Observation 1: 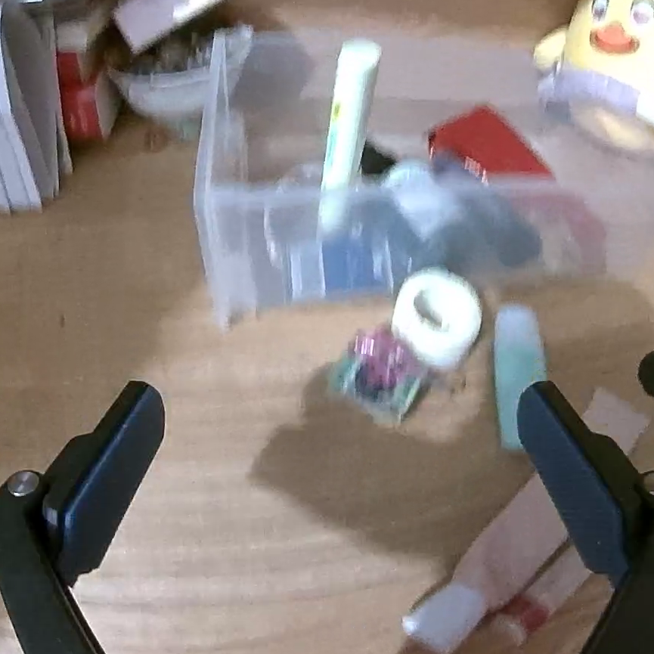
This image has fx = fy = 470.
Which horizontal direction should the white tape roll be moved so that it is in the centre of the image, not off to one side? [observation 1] Left
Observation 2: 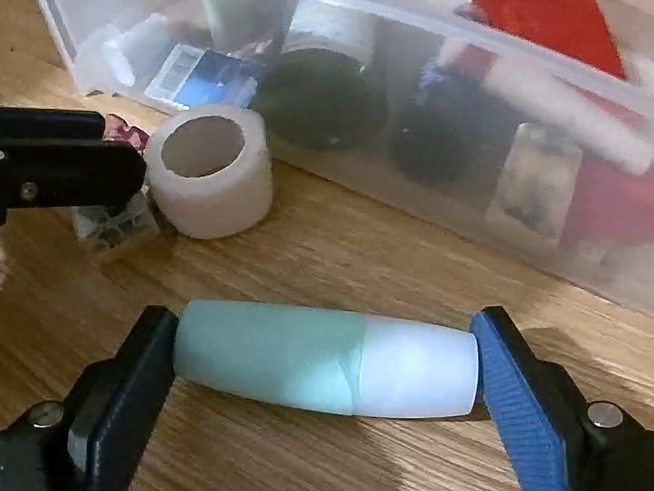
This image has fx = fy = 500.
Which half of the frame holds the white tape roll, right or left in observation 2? Left
